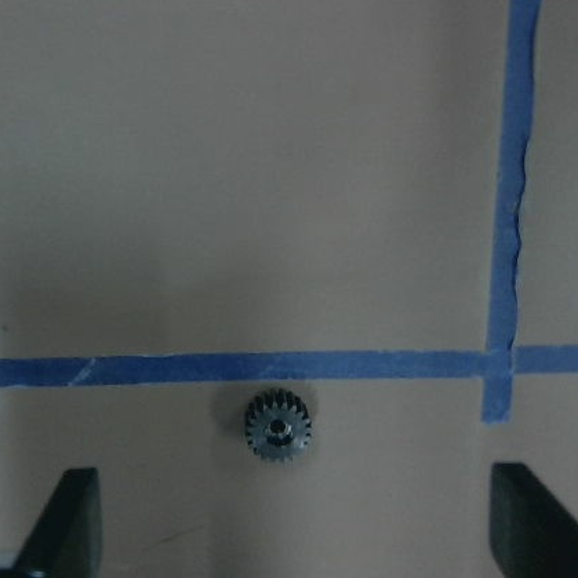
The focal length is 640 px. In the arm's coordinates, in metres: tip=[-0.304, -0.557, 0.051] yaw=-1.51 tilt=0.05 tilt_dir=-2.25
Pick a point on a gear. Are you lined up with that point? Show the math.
Gear: pixel (279, 420)
Where the gripper would land: (275, 408)
Gap right in the picture ≈ 0.002 m
Gap up in the picture ≈ -0.005 m
Picture right, in the arm's axes = (cos(yaw), sin(yaw)) = (cos(-1.51), sin(-1.51)) = (0.061, -0.998)
Picture up, in the arm's axes = (-sin(yaw), cos(yaw)) = (0.998, 0.061)
Move = gap right * picture right + gap up * picture up = 0.002 * (0.061, -0.998) + (-0.005) * (0.998, 0.061) = (-0.005, -0.002) m
Goal = tip + move = (-0.304, -0.557) + (-0.005, -0.002) = (-0.309, -0.559) m
Length of the move = sqrt((-0.005)^2 + (-0.002)^2) = 0.005 m
Lined up (within 0.02 m)? 0.005 < 0.02, so yes
